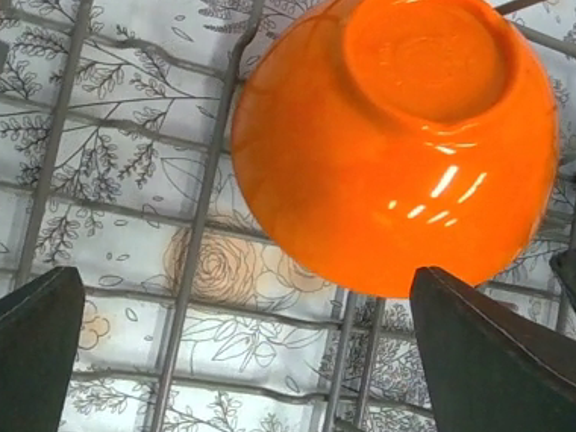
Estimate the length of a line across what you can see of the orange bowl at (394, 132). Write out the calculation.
Physical span ≈ 10.3 cm
Edges: (233, 168), (557, 110)
Apparent span = √((557 - 233)² + (168 - 110)²) = 329 px
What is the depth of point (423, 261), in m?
0.20
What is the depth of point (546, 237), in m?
0.31
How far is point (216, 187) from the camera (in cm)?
25.1
